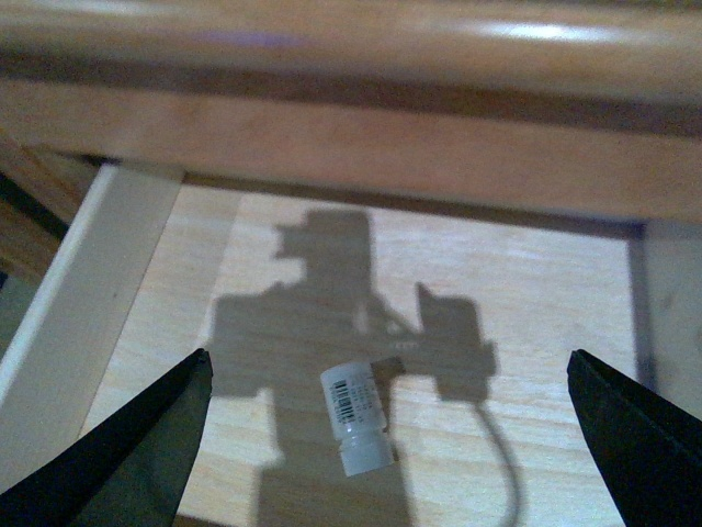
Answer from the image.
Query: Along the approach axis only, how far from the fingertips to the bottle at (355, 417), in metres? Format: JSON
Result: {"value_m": 0.085}
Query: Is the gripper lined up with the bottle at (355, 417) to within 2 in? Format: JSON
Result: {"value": false}
